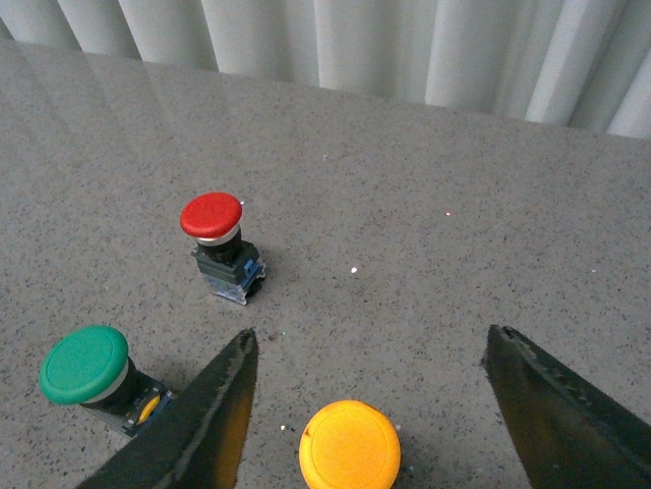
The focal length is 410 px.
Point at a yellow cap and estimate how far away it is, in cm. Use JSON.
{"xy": [351, 446], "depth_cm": 14.9}
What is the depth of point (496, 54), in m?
0.44
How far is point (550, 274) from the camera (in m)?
0.29
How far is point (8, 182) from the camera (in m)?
0.42
